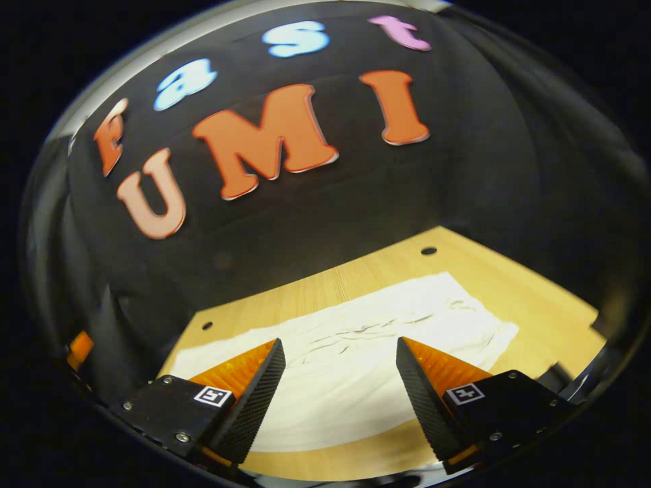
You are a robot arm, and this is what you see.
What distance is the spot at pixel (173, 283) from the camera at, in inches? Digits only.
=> 26.7
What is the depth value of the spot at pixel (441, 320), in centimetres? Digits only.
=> 36.2
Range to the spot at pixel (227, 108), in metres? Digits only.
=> 0.480
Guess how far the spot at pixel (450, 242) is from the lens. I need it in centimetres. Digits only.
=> 68.3
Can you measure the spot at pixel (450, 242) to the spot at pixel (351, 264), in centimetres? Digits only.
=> 37.6
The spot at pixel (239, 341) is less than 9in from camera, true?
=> no
